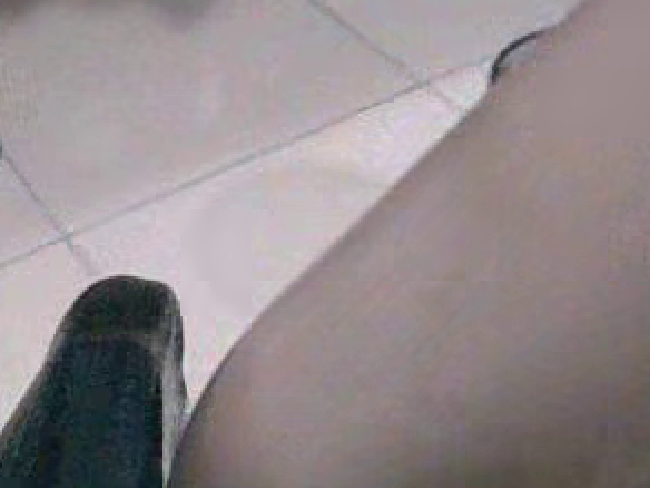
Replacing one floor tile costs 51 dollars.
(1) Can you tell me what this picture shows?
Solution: It is a blurry close-up of a pale tiled floor, with a dark rounded-tip object at the lower left and a large, smooth greyish-beige surface filling the right side.
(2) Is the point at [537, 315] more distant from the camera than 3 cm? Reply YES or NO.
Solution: YES
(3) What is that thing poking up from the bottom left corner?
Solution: A dark object with a rounded tip, possibly a gripper finger
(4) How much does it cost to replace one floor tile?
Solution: Replacing one floor tile costs 51 dollars.
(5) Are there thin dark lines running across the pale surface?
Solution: Yes, there are.
